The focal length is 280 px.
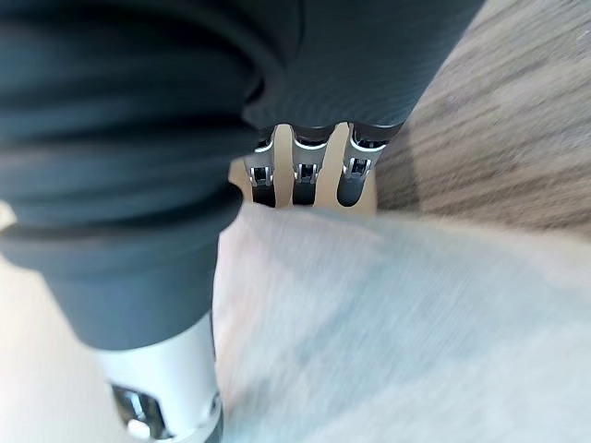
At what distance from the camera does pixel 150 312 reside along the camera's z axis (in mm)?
64

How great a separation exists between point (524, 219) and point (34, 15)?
1.316ft

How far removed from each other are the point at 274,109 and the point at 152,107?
0.04m

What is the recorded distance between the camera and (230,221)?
2.61 inches

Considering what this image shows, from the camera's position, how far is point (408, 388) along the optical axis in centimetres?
12.0

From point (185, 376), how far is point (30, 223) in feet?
0.17

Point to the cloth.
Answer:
(416, 324)

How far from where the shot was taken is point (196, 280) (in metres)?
0.07

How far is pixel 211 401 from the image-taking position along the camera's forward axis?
3.42 inches

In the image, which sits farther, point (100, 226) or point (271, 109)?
point (271, 109)

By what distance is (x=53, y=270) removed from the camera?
5.3 centimetres

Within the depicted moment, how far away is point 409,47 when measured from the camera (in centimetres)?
6.4

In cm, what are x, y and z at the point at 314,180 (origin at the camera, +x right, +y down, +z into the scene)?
(1.5, -3.0, 15.7)

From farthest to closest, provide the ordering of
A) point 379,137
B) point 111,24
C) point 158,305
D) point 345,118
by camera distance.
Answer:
point 379,137 > point 345,118 > point 158,305 > point 111,24

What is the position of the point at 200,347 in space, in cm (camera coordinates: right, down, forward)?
(-2.4, 3.2, 7.8)

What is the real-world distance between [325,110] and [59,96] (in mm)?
64

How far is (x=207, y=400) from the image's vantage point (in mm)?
85

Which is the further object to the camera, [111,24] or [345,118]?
[345,118]
